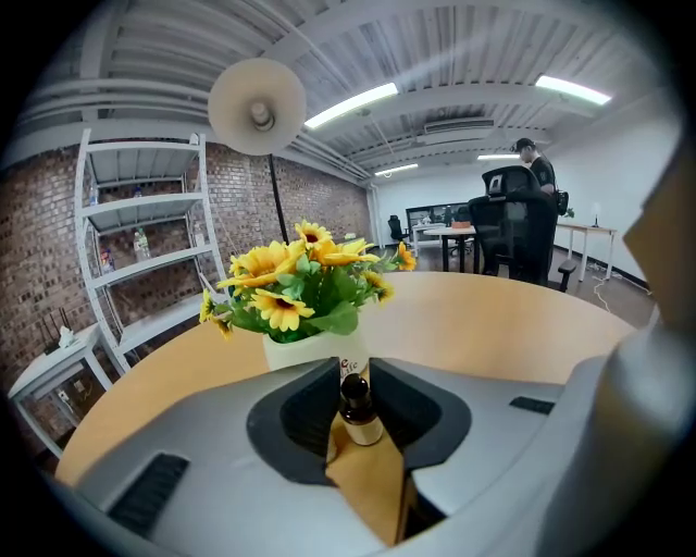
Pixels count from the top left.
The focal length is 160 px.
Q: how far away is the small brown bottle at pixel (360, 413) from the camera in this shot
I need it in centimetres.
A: About 10.5 centimetres from the camera.
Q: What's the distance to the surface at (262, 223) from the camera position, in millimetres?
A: 2155 millimetres, roughly.
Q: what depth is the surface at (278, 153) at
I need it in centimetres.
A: 228.9 centimetres from the camera.
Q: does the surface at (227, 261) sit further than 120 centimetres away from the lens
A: Yes.
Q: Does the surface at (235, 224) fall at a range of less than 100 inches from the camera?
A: Yes.
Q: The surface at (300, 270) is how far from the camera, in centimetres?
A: Depth: 12.4 centimetres.
